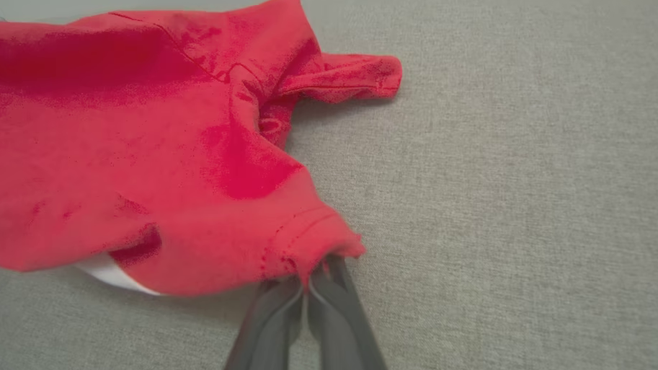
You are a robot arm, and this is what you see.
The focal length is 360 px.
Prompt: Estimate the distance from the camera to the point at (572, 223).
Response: 177 mm.

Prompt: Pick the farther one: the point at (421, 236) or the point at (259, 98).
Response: The point at (259, 98).

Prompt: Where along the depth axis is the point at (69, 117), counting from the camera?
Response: 202 mm.

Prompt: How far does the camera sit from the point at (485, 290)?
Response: 163 mm.

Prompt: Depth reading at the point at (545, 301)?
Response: 157 mm.

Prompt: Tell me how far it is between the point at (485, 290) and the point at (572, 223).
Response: 56 mm.

